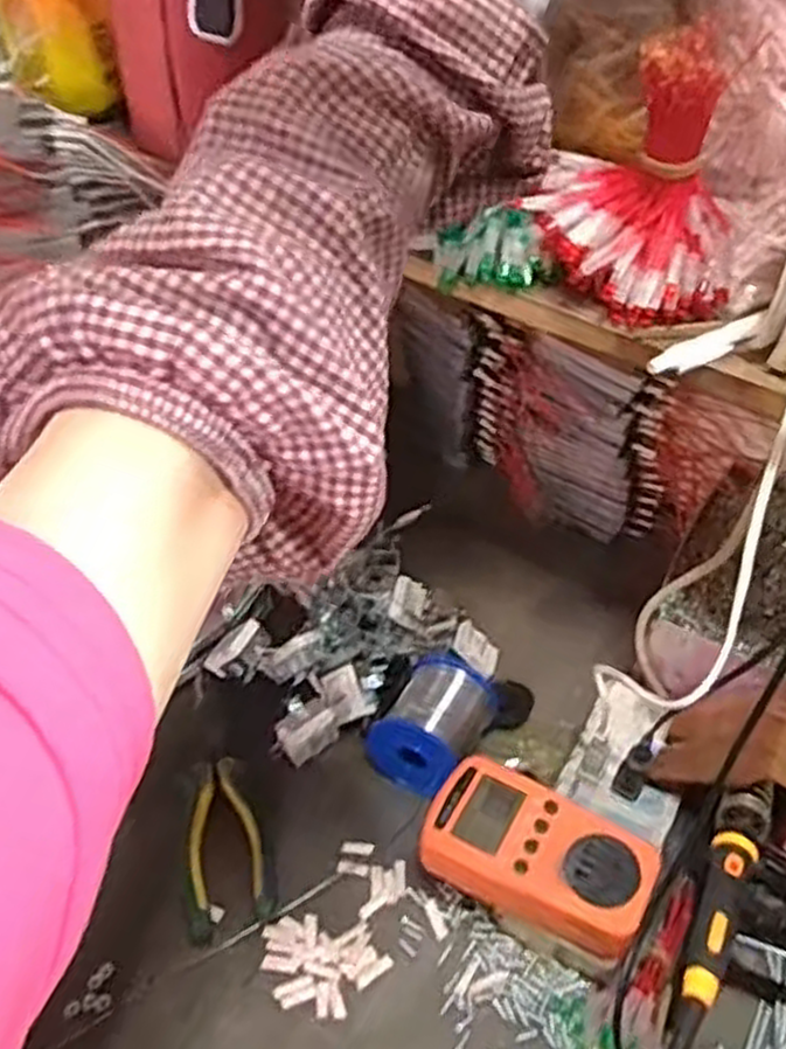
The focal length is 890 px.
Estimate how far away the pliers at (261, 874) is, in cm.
53.0
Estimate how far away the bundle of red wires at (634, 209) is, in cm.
42.7
